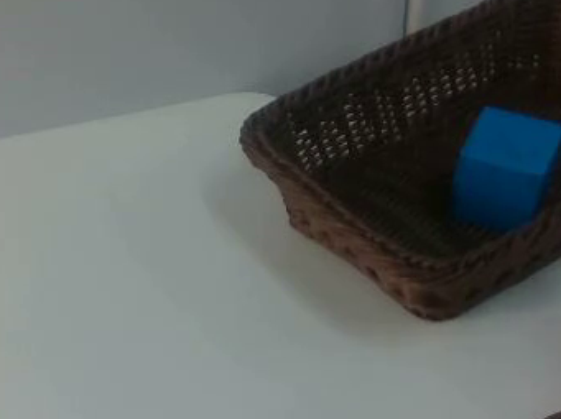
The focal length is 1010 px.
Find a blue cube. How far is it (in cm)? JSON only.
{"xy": [509, 151], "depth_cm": 59.2}
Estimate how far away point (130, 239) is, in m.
0.673
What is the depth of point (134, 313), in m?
0.624
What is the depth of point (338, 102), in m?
0.655
